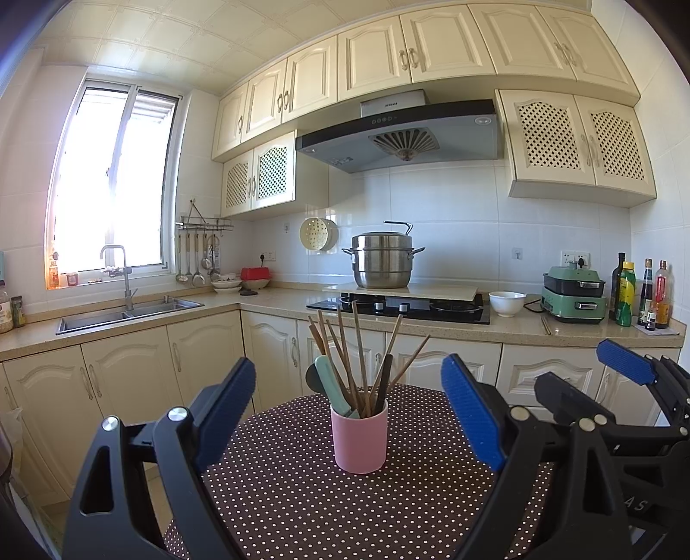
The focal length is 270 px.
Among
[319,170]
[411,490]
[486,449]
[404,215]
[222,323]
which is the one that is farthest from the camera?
[319,170]

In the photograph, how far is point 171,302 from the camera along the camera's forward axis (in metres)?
1.34

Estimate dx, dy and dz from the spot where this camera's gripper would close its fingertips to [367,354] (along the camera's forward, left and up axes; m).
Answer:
(0.834, -0.075, -0.212)

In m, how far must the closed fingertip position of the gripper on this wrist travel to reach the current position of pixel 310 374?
0.24

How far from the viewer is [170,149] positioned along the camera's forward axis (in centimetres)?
137.8

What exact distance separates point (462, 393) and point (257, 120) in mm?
1762

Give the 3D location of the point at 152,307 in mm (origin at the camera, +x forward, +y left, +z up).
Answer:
(1174, 1077, -107)

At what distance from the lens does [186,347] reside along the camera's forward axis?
1040 mm

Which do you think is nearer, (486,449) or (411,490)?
(486,449)

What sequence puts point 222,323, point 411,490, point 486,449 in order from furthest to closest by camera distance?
point 222,323 > point 411,490 > point 486,449

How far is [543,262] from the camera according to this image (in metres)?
1.05

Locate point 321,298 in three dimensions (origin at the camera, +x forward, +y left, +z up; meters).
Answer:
(1.421, 0.139, -0.053)

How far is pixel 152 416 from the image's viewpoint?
0.84 metres

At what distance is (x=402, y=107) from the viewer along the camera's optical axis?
3.135ft

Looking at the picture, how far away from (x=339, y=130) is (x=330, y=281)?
3.153ft

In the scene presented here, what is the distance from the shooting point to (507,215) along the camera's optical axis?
1124 millimetres

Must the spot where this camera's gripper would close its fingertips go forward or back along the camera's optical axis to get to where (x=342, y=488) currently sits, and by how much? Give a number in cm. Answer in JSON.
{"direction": "forward", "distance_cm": 16.4}

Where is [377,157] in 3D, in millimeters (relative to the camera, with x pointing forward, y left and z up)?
(1298, -159, 706)

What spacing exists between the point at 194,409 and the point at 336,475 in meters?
0.34

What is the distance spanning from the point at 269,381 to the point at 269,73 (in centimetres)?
190.0

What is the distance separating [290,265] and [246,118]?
1.10 metres

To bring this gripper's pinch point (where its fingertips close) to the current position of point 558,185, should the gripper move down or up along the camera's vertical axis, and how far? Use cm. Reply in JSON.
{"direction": "up", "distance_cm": 45.7}

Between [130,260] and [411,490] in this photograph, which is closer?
[411,490]

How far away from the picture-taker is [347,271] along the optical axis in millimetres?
1647

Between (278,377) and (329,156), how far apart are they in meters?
1.15

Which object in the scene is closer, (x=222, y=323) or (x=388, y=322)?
(x=388, y=322)

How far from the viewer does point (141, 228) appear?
1321mm
